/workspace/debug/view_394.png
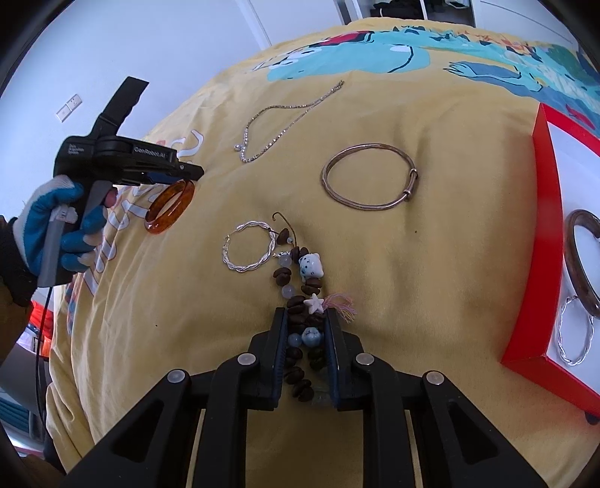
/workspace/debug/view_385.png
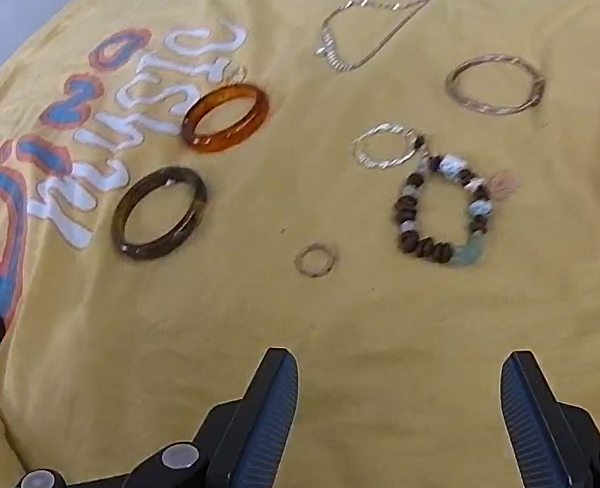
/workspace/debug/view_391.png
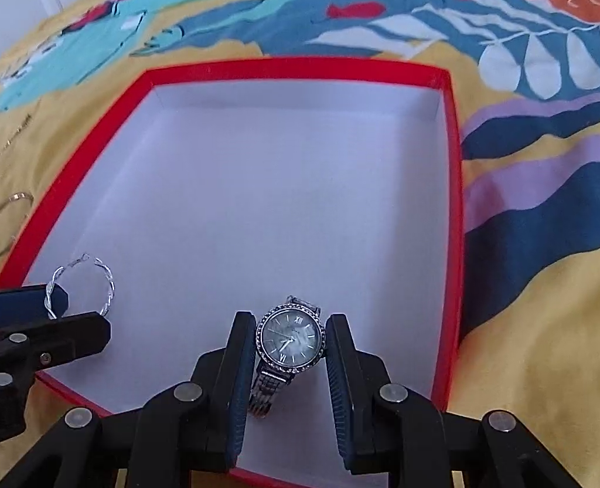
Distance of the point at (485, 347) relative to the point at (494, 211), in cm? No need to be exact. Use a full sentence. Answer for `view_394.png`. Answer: Taking depth into account, the point at (494, 211) and the point at (485, 347) are 8 cm apart.
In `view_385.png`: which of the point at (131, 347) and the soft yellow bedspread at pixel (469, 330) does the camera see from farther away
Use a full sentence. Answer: Of the point at (131, 347) and the soft yellow bedspread at pixel (469, 330), the one farther from the camera is the point at (131, 347).
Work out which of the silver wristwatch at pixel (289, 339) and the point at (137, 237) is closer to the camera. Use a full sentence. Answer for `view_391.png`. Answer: Between the silver wristwatch at pixel (289, 339) and the point at (137, 237), the one closer to the camera is the silver wristwatch at pixel (289, 339).
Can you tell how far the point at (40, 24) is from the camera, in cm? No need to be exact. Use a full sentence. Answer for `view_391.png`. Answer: The estimated depth of the point at (40, 24) from the camera is 78 cm.
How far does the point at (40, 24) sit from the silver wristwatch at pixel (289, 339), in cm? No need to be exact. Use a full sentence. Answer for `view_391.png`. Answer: The actual distance between the silver wristwatch at pixel (289, 339) and the point at (40, 24) is close to 129 cm.
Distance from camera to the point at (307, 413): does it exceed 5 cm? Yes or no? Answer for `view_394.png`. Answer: Yes.
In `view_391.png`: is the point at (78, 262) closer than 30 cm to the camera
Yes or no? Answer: Yes.
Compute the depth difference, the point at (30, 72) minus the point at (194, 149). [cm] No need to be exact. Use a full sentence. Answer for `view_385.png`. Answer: How much farther the point at (30, 72) is than the point at (194, 149) from the camera: 27 cm.
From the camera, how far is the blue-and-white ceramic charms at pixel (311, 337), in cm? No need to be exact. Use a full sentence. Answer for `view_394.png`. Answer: Judging by eye, the blue-and-white ceramic charms at pixel (311, 337) are 10 cm from the camera.
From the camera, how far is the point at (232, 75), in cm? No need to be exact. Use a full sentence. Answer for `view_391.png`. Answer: The camera sees the point at (232, 75) at a depth of 21 cm.
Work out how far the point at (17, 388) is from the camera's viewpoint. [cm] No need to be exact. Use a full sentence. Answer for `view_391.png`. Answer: From the lens, the point at (17, 388) is about 7 cm away.
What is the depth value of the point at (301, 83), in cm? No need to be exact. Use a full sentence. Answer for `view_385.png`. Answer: The estimated depth of the point at (301, 83) from the camera is 39 cm.
